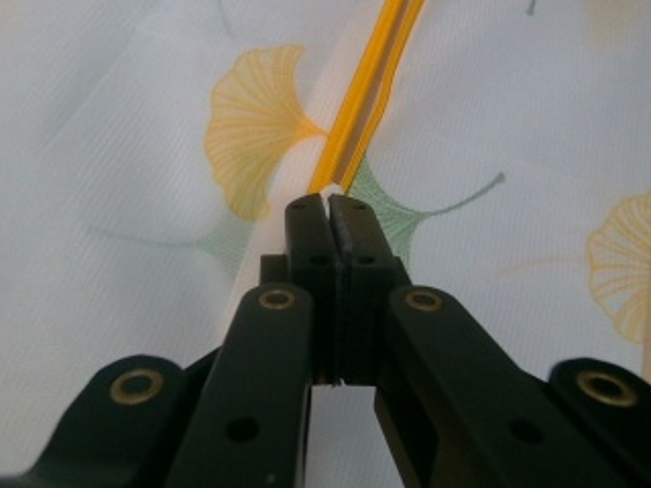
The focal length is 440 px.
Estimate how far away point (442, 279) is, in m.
0.13
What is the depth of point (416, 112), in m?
0.14
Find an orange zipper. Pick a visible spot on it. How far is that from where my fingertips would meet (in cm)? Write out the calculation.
Where the fingertips would meet: at (334, 252), depth ≈ 11.2 cm
Orange zipper: at (363, 92), depth ≈ 14.2 cm
Forward = object depth - fingertip depth = 14.2 - 11.2 = 3.0 cm
Right of the fingertips ≈ 1.2 cm
Down from the fingertips ≈ -5.1 cm
Total distance = √(forward² + right² + down²) = √(3.0² + 1.2² + (-5.1)²) = 6.0 cm
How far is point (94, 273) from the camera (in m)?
0.12
